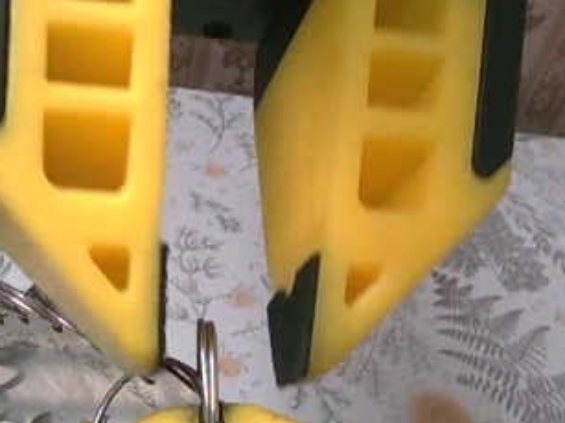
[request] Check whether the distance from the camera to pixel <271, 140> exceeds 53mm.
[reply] yep
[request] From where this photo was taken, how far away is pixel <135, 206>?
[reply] It's about 8.7cm away.
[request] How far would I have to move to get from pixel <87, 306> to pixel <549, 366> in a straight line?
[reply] Approximately 47.6cm.
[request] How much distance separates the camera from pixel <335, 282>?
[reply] I'd say 9.5cm.
